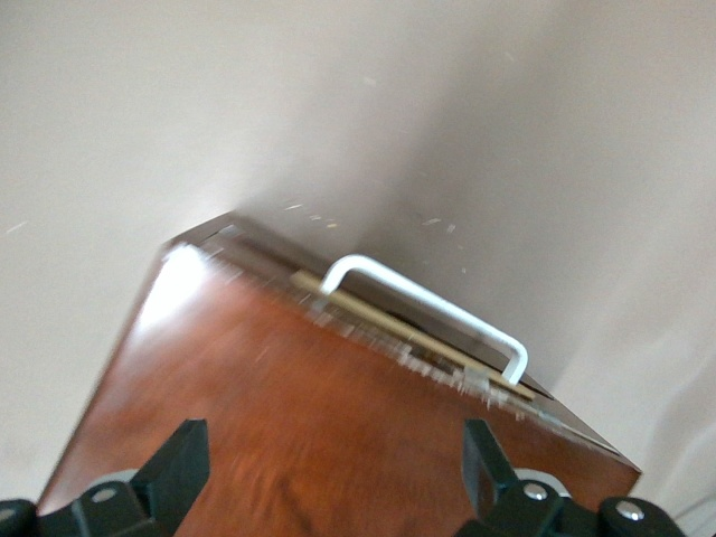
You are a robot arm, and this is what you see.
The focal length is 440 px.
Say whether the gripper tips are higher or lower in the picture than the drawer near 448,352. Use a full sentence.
In the picture, the gripper tips appear lower than the drawer near 448,352.
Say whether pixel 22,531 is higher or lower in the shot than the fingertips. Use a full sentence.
In the shot, pixel 22,531 appears lower than the fingertips.
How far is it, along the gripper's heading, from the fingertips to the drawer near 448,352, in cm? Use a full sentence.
The drawer near 448,352 lies ahead of the gripper tips, along the gripper axis, by 14.1 cm.
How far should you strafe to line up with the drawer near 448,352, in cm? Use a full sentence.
The arm's lateral step to align the jaws with the drawer near 448,352 is 7.1 cm right.
